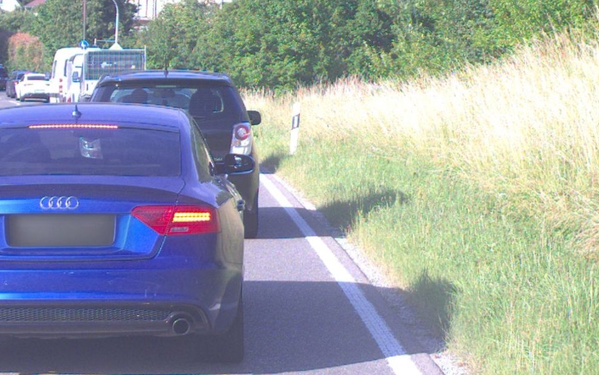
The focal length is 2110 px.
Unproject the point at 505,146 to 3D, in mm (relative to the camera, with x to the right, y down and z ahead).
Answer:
(2485, -493, 25298)

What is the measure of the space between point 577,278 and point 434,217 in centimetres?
461

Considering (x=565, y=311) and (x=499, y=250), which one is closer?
(x=565, y=311)

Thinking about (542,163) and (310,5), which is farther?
(310,5)

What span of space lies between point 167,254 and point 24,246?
0.69 meters

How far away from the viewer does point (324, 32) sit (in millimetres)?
78286

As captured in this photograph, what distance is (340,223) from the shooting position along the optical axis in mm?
22912

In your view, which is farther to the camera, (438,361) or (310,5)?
(310,5)

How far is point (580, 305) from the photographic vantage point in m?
12.0

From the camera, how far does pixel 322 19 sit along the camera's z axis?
77.9 meters

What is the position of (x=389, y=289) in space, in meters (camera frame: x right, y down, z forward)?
(0.67, 0.76, 15.71)

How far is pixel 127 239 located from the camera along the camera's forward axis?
10.4m

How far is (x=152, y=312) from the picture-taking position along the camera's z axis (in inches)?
402

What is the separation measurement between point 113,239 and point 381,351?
235 cm

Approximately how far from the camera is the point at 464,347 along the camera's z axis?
12.1 metres

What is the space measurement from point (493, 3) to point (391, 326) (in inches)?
1260

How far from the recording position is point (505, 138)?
24.5 meters

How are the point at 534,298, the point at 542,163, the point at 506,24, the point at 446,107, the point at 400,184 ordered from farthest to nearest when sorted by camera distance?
the point at 506,24
the point at 446,107
the point at 400,184
the point at 542,163
the point at 534,298

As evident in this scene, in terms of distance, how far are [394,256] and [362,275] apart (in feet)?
3.51

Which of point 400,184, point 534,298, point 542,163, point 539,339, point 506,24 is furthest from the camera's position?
point 506,24

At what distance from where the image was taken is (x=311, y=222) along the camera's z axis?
2249 centimetres

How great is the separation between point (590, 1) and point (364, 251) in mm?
19949

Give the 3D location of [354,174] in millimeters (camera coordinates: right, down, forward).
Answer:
(752, -181, 28837)
